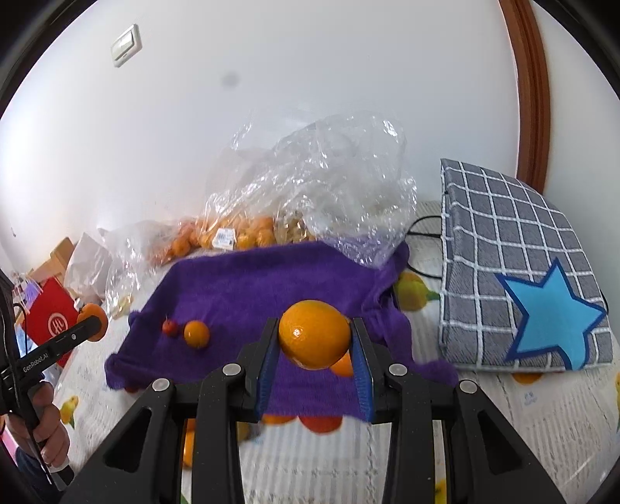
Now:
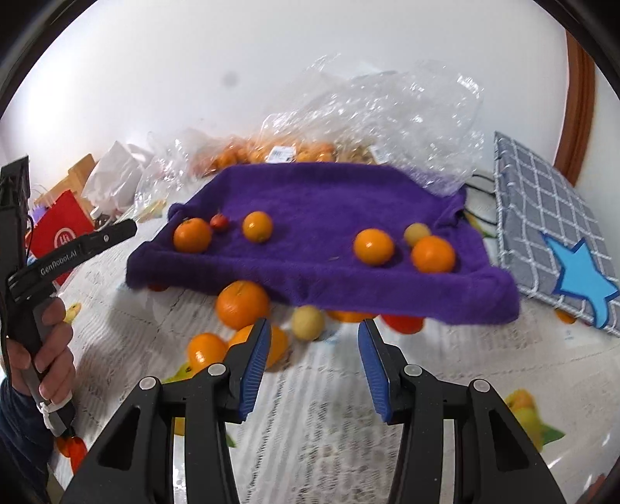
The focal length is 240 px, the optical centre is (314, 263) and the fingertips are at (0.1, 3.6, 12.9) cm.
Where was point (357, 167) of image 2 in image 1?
[289, 247]
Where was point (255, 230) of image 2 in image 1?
[193, 339]
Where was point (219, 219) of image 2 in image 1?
[168, 325]
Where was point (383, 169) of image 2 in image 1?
[313, 245]
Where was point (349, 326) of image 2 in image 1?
[273, 427]
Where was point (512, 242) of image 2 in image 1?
[457, 305]
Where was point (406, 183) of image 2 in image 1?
[338, 257]
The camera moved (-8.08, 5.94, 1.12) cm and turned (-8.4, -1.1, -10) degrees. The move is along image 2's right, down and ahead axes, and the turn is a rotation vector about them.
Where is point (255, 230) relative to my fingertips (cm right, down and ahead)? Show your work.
In image 1: (193, 339)
Lens distortion: too large to triangulate
Estimated depth ≈ 23.3 cm
Right of the camera = (x − centre x) × depth / focal length = (255 − 314) × 23.3 / 240 = -5.7 cm
Down from the camera = (y − centre y) × depth / focal length = (230 − 263) × 23.3 / 240 = -3.2 cm
From the fingertips = (right, down, depth) − fingertips = (-5.7, -3.2, 23.3) − (0.1, 3.6, 12.9) = (-5.8, -6.8, 10.4) cm
Between the fingers? no
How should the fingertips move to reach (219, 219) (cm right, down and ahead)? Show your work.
In image 1: (168, 325)
Lens distortion: too large to triangulate
Estimated depth ≈ 25.9 cm
Right of the camera ≈ -11.0 cm
Down from the camera ≈ -5.1 cm
From the fingertips = (right, down, depth) − fingertips = (-11.0, -5.1, 25.9) − (0.1, 3.6, 12.9) = (-11.1, -8.7, 13.0) cm
Between the fingers? no
